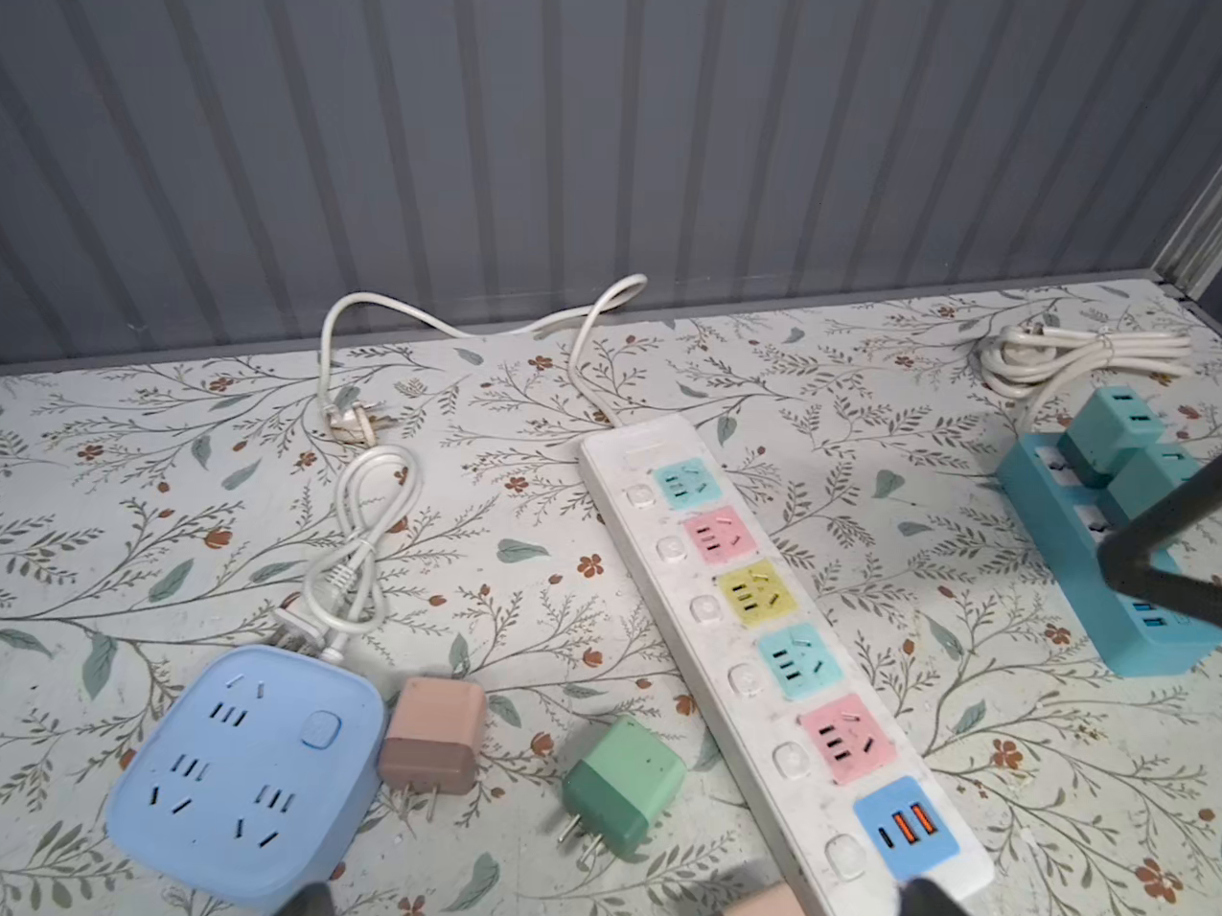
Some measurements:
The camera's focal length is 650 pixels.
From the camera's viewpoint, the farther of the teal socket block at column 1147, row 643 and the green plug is the teal socket block.
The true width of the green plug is 4.1 cm.
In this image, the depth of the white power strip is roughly 28.3 cm.
